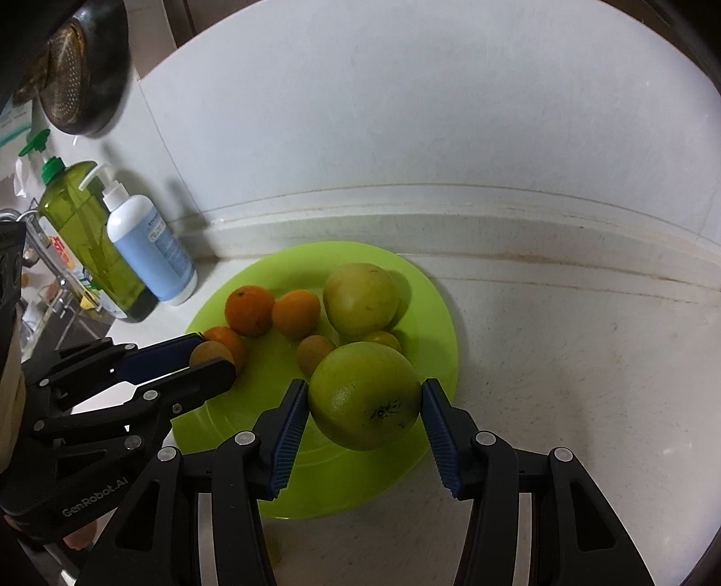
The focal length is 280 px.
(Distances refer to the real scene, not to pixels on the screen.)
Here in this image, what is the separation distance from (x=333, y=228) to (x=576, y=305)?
8.83 inches

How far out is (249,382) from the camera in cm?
19.0

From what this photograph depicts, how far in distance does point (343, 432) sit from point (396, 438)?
0.024 m

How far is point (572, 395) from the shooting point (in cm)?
14.1

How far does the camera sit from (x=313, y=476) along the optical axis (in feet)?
0.440

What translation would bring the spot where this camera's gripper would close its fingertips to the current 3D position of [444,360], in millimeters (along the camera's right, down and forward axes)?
(47, -6, 29)

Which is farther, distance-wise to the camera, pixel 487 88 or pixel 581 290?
pixel 581 290

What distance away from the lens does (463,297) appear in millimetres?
208

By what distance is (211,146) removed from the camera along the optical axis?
0.202m

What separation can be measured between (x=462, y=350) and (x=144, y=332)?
343mm

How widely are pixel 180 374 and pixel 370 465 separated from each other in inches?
4.15

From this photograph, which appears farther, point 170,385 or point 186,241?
point 186,241

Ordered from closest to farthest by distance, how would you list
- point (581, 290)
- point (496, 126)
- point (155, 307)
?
point (496, 126), point (581, 290), point (155, 307)

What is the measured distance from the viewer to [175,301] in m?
0.265

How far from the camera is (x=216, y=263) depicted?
30.9 cm

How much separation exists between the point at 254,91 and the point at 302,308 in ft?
0.594

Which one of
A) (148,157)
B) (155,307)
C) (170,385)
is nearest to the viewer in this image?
(170,385)

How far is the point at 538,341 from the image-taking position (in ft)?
0.563

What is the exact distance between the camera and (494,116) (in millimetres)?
145

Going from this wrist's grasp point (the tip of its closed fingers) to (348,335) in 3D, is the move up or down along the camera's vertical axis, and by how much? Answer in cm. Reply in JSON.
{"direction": "up", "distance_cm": 2.1}

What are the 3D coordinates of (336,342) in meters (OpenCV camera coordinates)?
(-0.019, 0.023, 0.197)

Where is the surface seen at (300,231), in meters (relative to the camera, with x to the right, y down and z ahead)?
(-0.061, -0.075, 0.255)

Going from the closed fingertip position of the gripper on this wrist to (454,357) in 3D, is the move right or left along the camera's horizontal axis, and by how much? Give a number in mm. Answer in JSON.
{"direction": "right", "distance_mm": 52}

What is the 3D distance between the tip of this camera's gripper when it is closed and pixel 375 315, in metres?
0.050

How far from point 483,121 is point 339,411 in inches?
8.01

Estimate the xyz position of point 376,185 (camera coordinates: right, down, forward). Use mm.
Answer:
(10, -105, 218)

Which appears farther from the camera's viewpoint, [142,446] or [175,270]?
[175,270]
